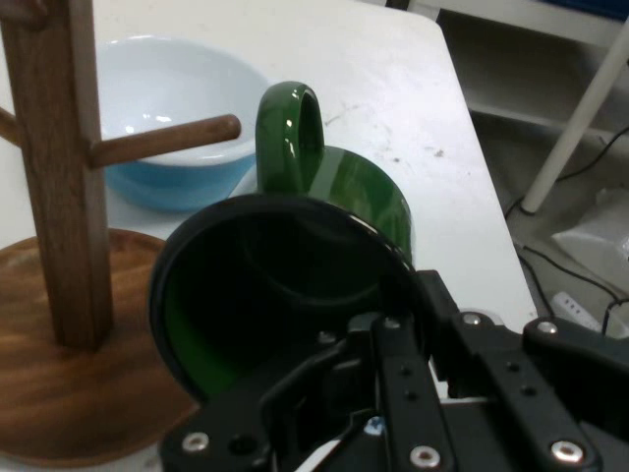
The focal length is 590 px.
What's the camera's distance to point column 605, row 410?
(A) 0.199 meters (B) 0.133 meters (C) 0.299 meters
B

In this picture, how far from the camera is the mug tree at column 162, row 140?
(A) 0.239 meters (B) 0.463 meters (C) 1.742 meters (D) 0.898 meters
A

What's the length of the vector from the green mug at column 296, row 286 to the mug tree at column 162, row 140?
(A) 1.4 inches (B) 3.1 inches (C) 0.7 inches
B

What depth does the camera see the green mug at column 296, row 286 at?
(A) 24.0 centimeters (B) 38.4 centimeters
A

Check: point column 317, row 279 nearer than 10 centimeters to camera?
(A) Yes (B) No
B

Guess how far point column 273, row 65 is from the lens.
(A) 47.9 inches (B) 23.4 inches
B

